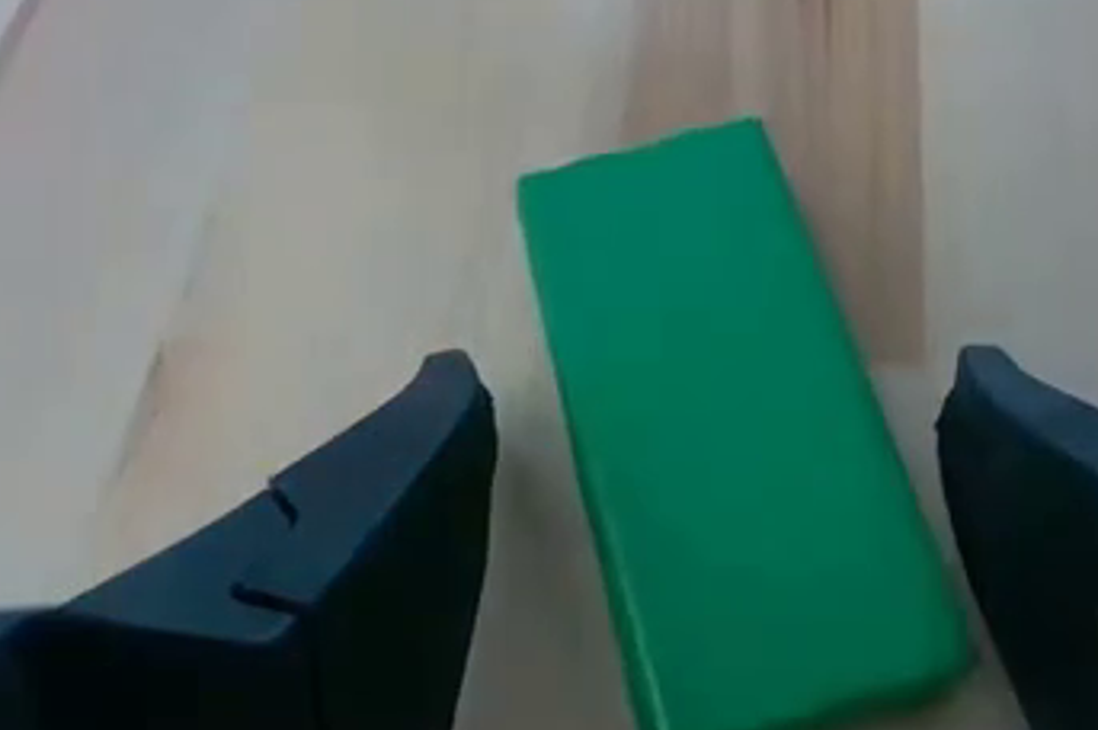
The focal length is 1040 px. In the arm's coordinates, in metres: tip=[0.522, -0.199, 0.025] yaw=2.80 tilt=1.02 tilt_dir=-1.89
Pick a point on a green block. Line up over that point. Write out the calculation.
Green block: at (734, 427)
Where the gripper would land: (714, 409)
Error right in the picture ≈ 0.001 m
Error up in the picture ≈ -0.007 m
Picture right, in the arm's axes = (cos(yaw), sin(yaw)) = (cos(2.80), sin(2.80)) = (-0.942, 0.335)
Picture up, in the arm's axes = (-sin(yaw), cos(yaw)) = (-0.335, -0.942)
Move = error right · picture right + error up · picture up = 0.001 · (-0.942, 0.335) + (-0.007) · (-0.335, -0.942) = (0.001, 0.007) m
Target = tip + move = (0.522, -0.199) + (0.001, 0.007) = (0.523, -0.192) m
Length of the move = √(0.001² + 0.007²) = 0.007 m
Lined up before moving (within 0.02 m)? 0.007 < 0.02, so yes
